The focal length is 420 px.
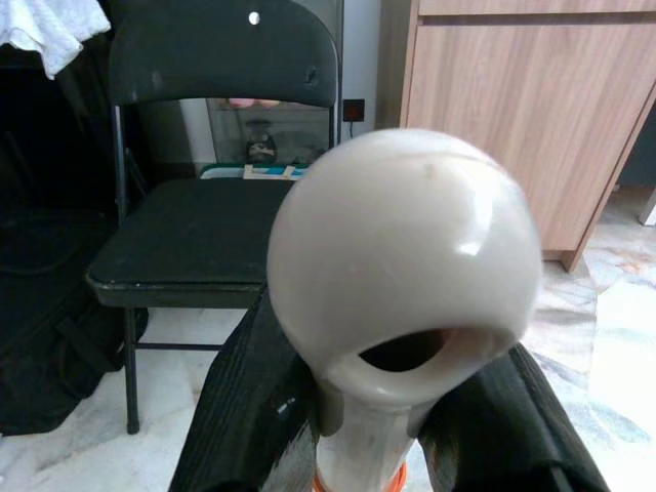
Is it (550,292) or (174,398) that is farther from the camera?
(550,292)

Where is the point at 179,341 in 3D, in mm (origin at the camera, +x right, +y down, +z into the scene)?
(-371, 236, 1005)

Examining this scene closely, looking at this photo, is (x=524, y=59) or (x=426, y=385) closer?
(x=426, y=385)

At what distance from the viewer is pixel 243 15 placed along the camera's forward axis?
2.378 ft

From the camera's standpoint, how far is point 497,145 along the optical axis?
0.984 metres

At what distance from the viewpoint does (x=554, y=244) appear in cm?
116.3

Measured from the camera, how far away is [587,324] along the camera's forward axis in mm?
1065

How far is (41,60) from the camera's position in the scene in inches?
30.66

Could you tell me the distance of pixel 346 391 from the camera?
6.1 cm

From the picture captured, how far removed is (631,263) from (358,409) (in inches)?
58.90

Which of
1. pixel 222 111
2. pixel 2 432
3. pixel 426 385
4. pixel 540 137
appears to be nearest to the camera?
pixel 426 385

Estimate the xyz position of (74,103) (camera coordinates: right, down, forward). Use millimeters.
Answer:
(-546, -298, 873)

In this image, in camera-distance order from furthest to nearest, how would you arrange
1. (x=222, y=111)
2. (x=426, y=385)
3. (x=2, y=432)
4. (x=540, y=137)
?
(x=222, y=111) > (x=540, y=137) > (x=2, y=432) > (x=426, y=385)

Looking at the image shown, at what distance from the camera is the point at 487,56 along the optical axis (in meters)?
0.868

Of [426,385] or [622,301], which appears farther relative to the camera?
[622,301]

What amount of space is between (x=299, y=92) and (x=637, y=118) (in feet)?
2.554

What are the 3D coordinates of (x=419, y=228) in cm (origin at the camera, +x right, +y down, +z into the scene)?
(1.1, -0.2, 5.4)

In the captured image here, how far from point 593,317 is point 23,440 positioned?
4.382 feet

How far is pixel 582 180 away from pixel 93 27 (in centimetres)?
118.5

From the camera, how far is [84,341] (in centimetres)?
84.9

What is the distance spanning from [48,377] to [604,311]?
130.6 cm

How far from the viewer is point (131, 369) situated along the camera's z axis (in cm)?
80.5
